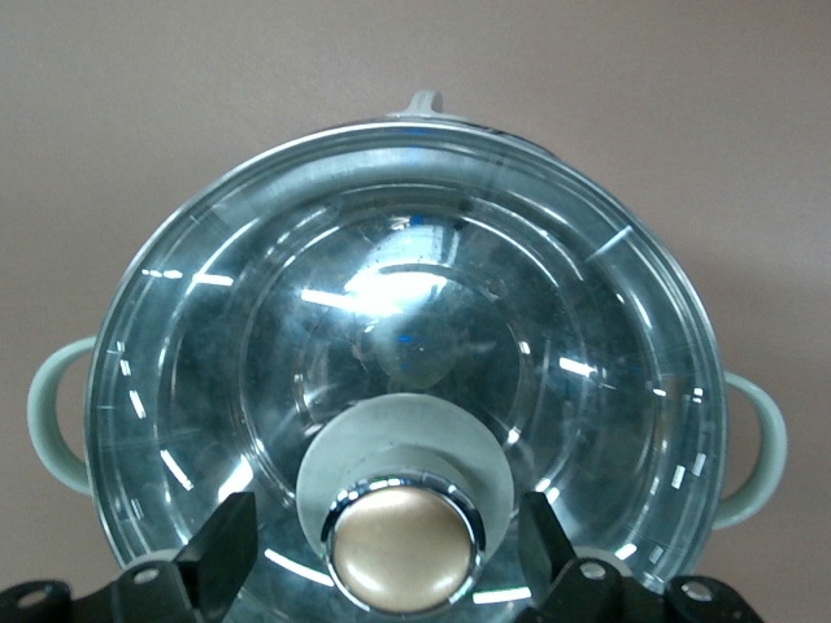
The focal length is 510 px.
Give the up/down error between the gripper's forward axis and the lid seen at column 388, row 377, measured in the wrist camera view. Up 3.4 cm
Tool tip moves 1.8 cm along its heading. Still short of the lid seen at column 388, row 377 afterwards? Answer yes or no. Yes
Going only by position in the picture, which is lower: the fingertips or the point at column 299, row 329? The fingertips
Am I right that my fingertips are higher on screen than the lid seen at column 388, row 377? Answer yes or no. No
